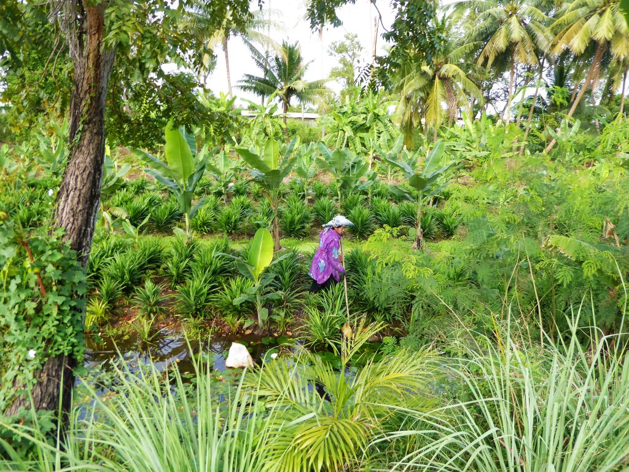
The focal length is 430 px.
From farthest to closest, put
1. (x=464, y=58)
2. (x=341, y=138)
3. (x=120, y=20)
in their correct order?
(x=464, y=58) > (x=341, y=138) > (x=120, y=20)

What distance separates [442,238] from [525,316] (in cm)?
609

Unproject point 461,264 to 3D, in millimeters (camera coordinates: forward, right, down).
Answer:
(4457, 1521, 297)

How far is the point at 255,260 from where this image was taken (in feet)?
18.4

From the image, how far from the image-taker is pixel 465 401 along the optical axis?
9.12 ft

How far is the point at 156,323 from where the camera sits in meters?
6.03

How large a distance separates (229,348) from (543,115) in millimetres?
4436

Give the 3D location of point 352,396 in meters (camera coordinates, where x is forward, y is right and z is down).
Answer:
(3.38, 0.30, 1.26)

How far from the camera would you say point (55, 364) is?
2881 millimetres

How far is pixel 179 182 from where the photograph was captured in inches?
262

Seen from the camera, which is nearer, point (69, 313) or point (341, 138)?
point (69, 313)

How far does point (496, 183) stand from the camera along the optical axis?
3986 mm

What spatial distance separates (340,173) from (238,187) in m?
2.73

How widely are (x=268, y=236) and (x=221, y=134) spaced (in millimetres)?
1657

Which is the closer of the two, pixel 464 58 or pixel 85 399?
pixel 85 399

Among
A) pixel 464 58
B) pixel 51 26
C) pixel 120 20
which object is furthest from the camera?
pixel 464 58

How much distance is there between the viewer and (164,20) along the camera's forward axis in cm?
298

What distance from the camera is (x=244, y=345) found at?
5555 millimetres

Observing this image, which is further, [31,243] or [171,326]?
[171,326]

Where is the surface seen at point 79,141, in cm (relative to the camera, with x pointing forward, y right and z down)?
(319, -174, -70)

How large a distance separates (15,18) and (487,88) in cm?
3526

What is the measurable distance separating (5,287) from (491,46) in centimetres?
2846

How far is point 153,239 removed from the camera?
759cm
